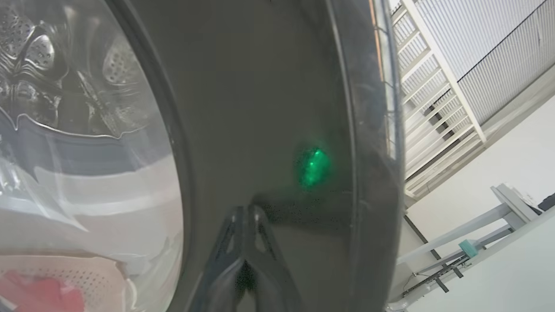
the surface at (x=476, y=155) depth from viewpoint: 2.34 m
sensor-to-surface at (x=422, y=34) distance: 1.55 m
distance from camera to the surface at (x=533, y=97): 2.18 m
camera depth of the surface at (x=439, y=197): 2.44 m
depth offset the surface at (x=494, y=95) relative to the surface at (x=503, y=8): 0.52 m
